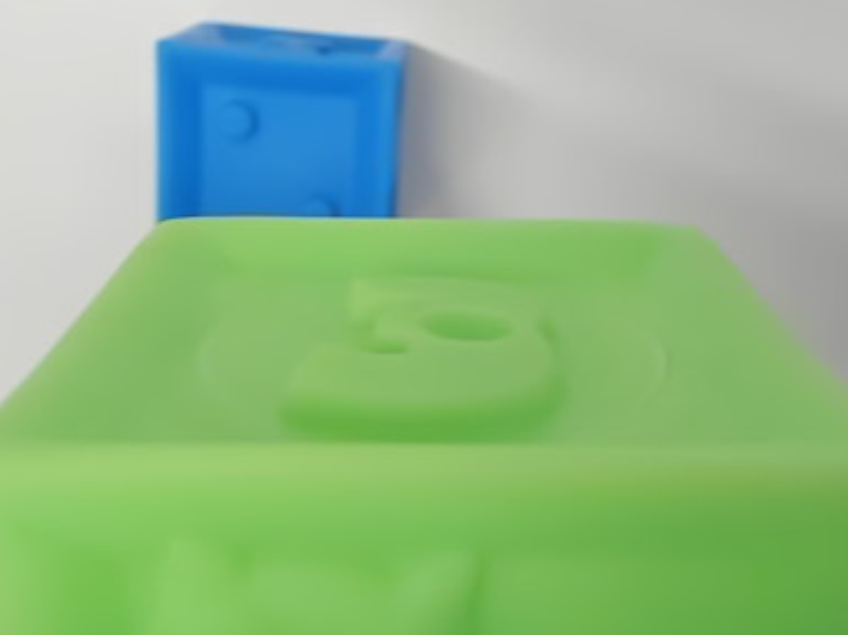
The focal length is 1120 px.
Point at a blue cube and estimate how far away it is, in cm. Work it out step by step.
Position in the image: (277, 122)
Edges: (160, 120), (397, 120)
Span in pixels = 397 − 160 = 237 px
Physical span ≈ 5.3 cm
Depth = focal length × physical span / span in pixels = 1120 × 5.3 / 237 = 25.0 cm
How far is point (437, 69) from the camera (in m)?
0.296
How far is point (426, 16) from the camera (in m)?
0.292
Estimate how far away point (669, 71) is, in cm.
29.5
